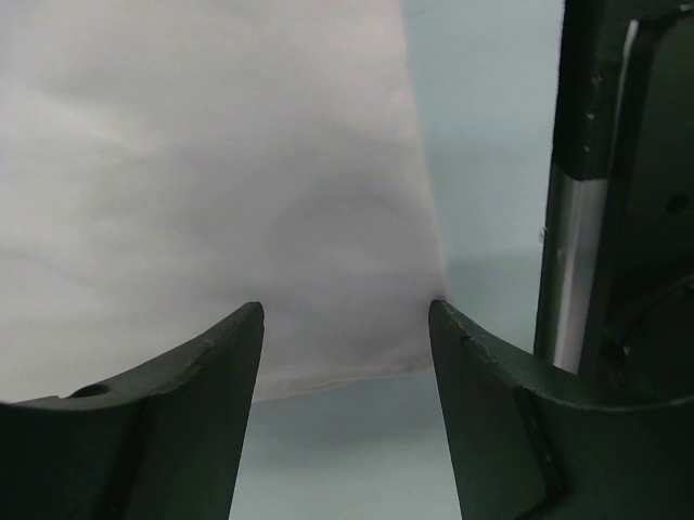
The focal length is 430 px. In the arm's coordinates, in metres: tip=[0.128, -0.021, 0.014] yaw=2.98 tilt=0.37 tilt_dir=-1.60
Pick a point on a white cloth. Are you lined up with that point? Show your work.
White cloth: at (210, 156)
Where the gripper would land: (345, 309)
Gap right in the image ~ -0.040 m
Gap up in the image ~ 0.054 m
Image right, in the arm's axes = (cos(yaw), sin(yaw)) = (cos(2.98), sin(2.98)) = (-0.987, 0.161)
Image up, in the arm's axes = (-sin(yaw), cos(yaw)) = (-0.161, -0.987)
Move = gap right * image right + gap up * image up = -0.040 * (-0.987, 0.161) + 0.054 * (-0.161, -0.987) = (0.031, -0.060) m
New position = tip + move = (0.128, -0.021) + (0.031, -0.060) = (0.159, -0.081) m
Distance to move = sqrt(0.031**2 + (-0.060)**2) = 0.068 m
Lined up (within 0.02 m)? 0.068 >= 0.02, so no
